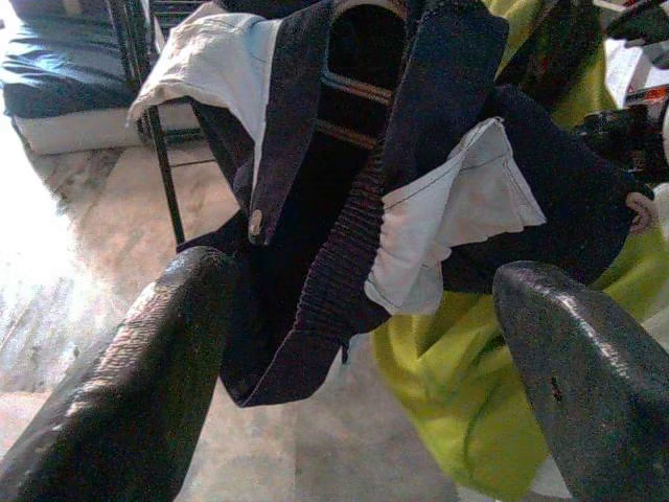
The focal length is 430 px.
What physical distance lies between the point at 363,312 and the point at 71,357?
2.719 ft

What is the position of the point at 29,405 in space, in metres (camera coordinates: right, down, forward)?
(-0.565, 0.288, 0.771)

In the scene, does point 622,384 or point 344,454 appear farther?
point 344,454

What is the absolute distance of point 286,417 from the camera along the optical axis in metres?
0.82

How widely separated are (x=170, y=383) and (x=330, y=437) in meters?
0.81

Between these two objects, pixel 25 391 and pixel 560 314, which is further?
pixel 25 391

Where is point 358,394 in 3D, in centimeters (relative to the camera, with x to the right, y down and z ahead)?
(3.8, 30.3, 87.3)

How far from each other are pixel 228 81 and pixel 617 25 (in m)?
0.23

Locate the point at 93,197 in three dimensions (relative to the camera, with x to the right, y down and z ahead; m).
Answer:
(-0.681, -0.140, 1.172)

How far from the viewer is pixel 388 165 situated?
221 mm

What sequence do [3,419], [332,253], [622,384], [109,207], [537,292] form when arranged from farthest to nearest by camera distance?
[109,207]
[3,419]
[332,253]
[537,292]
[622,384]

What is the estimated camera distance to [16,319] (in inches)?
34.83

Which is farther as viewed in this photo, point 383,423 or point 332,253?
point 383,423

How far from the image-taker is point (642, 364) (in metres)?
0.06

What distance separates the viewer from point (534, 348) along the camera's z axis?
84 millimetres

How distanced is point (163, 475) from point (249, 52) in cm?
27.1

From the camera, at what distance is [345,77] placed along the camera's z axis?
0.26 m

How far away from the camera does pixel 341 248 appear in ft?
0.79

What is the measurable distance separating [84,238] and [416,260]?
107.4 centimetres

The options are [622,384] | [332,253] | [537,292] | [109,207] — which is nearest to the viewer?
[622,384]

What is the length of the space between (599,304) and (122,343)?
7.7cm

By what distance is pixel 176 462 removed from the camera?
68 millimetres

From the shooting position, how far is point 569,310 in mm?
74
